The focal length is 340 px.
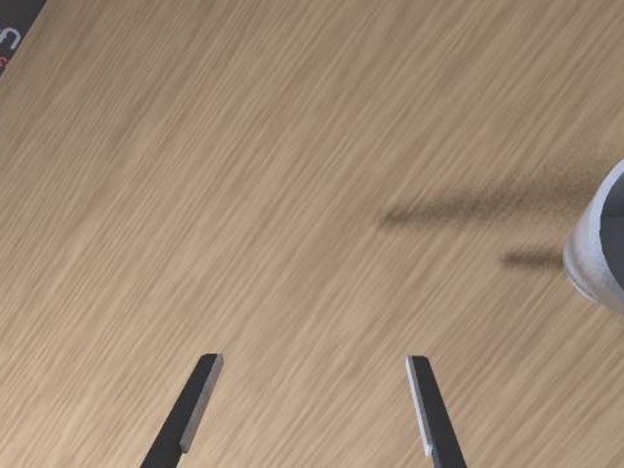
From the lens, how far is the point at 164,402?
28.0cm

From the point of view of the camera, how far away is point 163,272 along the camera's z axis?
11.93 inches

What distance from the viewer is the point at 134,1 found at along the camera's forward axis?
15.06 inches

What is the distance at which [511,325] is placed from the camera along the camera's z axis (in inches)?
7.36

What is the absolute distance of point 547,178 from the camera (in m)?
0.191

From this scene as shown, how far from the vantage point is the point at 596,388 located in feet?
0.545

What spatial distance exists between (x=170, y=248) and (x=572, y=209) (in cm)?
29.3

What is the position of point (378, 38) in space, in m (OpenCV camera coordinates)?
(0.051, -0.145, 0.253)

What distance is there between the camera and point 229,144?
0.296m

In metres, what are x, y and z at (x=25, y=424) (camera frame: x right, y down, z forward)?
(-0.262, 0.176, 0.342)

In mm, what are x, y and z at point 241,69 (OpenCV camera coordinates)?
(-60, -142, 304)

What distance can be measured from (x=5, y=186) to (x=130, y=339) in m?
0.268

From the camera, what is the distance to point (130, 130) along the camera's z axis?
1.150ft

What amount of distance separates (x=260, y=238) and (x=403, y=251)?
0.110 meters

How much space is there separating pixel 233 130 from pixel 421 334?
21.9cm

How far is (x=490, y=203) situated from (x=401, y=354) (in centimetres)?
10.8

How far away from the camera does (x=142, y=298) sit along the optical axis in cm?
30.8
